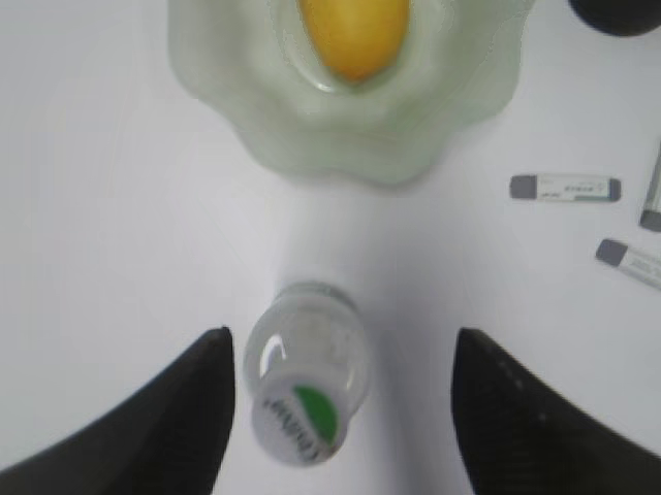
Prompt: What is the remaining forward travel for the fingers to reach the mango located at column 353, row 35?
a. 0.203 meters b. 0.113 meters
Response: a

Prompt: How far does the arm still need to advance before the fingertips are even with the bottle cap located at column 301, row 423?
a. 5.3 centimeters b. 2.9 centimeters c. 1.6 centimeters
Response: b

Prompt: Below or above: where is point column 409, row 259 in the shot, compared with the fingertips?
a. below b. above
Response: b

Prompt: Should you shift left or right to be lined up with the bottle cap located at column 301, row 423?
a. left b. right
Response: a

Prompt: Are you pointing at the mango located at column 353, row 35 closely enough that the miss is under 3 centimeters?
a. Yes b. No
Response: b

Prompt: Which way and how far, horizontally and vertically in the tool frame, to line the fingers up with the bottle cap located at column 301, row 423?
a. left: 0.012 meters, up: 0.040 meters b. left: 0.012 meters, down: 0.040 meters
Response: b

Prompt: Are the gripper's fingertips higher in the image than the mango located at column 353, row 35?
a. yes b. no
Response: b

